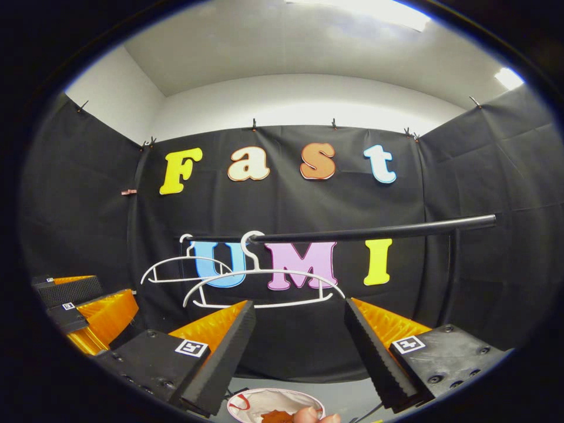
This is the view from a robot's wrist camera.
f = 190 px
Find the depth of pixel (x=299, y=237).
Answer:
Approx. 30.5 cm.
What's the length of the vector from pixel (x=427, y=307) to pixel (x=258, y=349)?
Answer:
Approx. 102.8 cm.
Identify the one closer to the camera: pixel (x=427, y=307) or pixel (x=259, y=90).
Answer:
Pixel (x=427, y=307).
